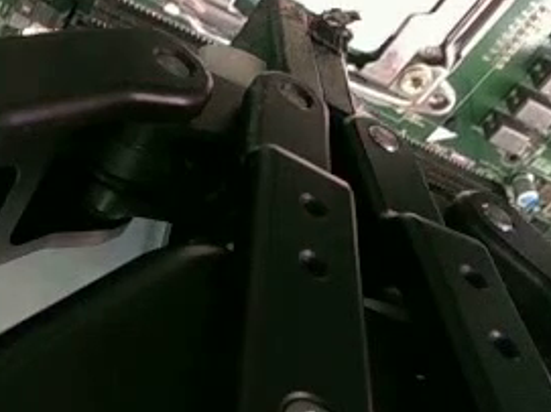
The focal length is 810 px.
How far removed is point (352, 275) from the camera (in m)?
0.086

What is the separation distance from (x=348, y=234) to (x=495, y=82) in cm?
14.6

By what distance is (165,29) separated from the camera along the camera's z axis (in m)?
0.212

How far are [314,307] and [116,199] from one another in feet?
0.125

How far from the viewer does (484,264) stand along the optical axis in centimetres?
10.2

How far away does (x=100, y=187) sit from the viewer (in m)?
0.105

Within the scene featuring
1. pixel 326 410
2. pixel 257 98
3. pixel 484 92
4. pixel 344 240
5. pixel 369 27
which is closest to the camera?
pixel 326 410

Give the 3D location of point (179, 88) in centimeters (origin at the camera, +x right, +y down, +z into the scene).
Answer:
(-1.3, -1.6, 10.5)

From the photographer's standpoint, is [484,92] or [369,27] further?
[484,92]

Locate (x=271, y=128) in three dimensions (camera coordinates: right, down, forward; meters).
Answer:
(-0.001, -0.011, 0.108)

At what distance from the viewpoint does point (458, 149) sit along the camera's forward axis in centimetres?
24.1

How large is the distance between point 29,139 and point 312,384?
0.136 ft

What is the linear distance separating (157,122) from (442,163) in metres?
0.150

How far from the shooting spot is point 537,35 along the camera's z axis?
21.3 centimetres

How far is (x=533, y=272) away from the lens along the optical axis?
0.114 meters

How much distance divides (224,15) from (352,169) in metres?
0.100

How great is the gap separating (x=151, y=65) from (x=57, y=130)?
0.75 inches

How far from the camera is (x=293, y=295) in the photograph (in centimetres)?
7.9

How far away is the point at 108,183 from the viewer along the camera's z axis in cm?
10.5

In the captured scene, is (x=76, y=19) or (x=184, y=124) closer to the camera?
(x=184, y=124)

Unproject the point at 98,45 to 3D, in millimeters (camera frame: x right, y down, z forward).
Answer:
(-23, -21, 103)

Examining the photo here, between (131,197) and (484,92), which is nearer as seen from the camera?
(131,197)

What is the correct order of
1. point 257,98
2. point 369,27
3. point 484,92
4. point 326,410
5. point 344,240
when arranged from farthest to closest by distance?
point 484,92 > point 369,27 > point 257,98 > point 344,240 > point 326,410
